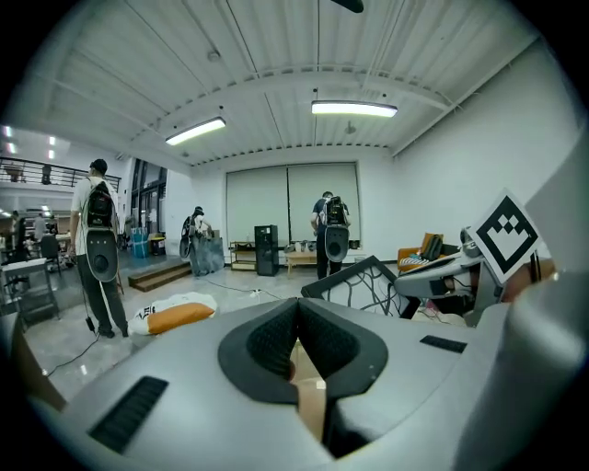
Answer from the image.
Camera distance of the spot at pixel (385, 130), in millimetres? 2229
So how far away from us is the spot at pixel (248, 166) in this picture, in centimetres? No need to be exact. 335
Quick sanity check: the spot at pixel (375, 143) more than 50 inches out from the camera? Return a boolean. true
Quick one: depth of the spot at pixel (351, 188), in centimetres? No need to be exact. 333
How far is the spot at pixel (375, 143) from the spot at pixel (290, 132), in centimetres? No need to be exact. 210
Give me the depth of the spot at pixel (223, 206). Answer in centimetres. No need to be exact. 351
